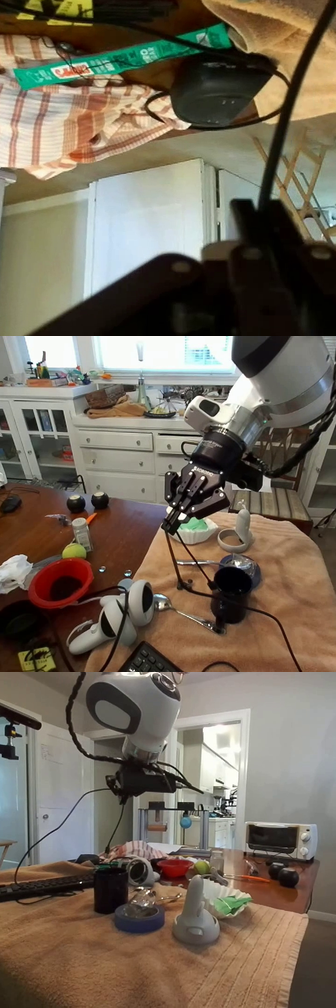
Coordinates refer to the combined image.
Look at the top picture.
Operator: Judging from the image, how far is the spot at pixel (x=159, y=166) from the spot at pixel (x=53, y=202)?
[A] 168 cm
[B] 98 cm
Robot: [B]
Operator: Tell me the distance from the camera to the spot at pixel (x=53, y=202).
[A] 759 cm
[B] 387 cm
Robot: [B]
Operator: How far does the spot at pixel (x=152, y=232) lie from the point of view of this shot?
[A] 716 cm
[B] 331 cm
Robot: [B]
